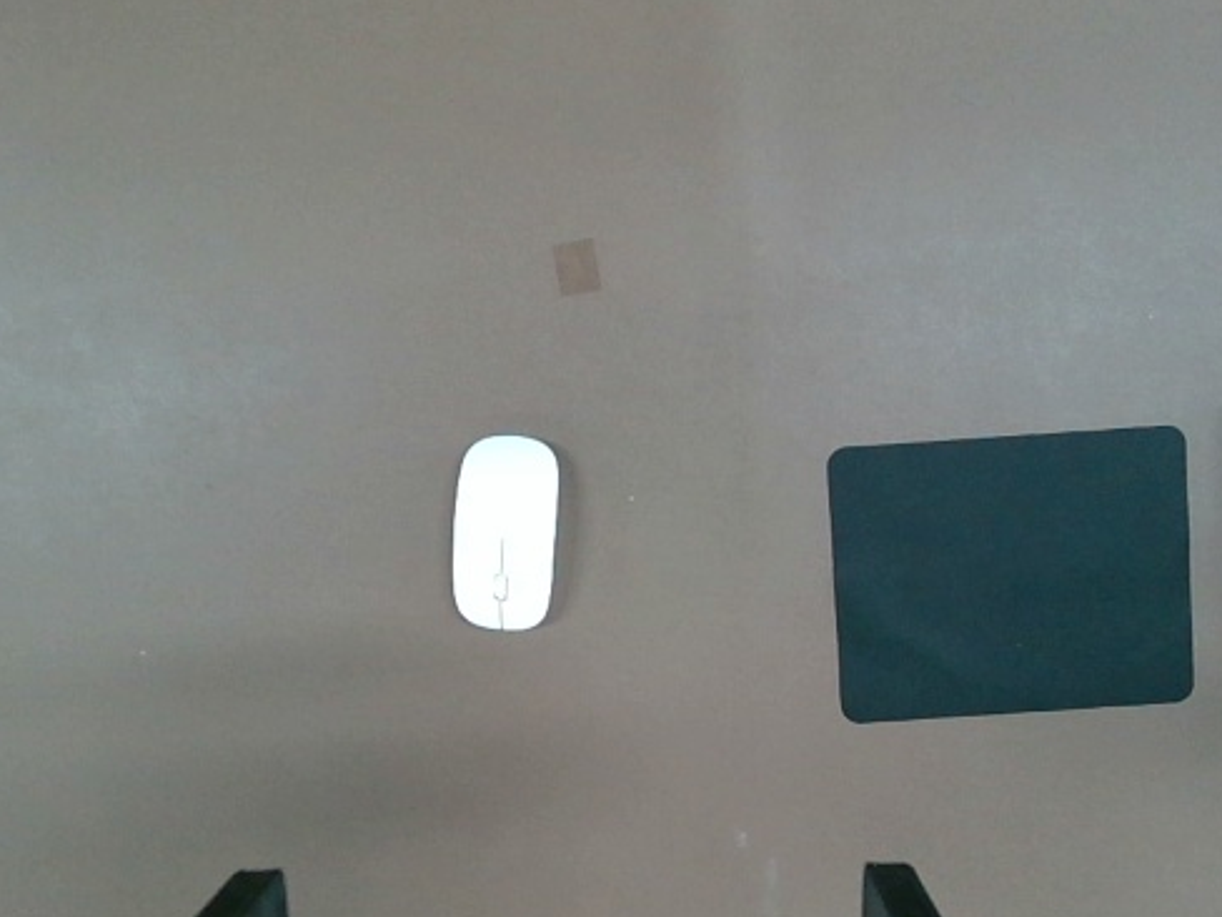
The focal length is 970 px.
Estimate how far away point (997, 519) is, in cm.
56.2
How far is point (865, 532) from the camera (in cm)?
56.4
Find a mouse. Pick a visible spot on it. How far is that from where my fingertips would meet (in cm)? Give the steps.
Where the fingertips would meet: pixel (580, 884), depth ≈ 16.4 cm
Mouse: pixel (509, 487), depth ≈ 56.0 cm
Ahead = object depth − fingertip depth = 56.0 − 16.4 = 39.6 cm
Right of the fingertips ≈ -6.6 cm
Down from the fingertips ≈ -7.9 cm
Total distance = √(ahead² + right² + down²) = √(39.6² + (-6.6)² + (-7.9)²) = 40.9 cm
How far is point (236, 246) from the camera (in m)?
0.56
